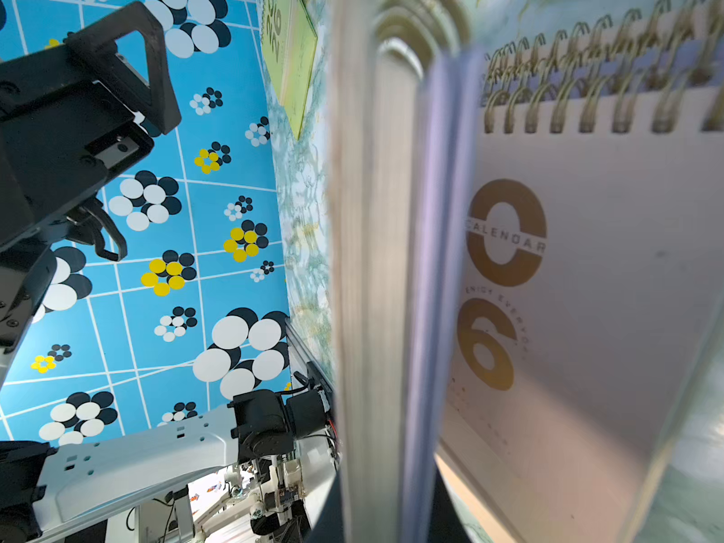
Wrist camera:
Question: Estimate depth: the spot at pixel x=657, y=43.
a: 32 mm
b: 136 mm
c: 52 mm
d: 84 mm
Answer: d

Question: Is the spot at pixel x=635, y=117 less than 50 mm out from the lens?
a: No
b: Yes
Answer: a

Question: Work out how far the spot at pixel x=246, y=139 is from the camera's viewpoint.
a: 959 mm
b: 669 mm
c: 467 mm
d: 326 mm
Answer: b

Question: For this image, determine the depth of the spot at pixel x=85, y=111.
a: 421 mm
b: 105 mm
c: 210 mm
d: 844 mm
Answer: c

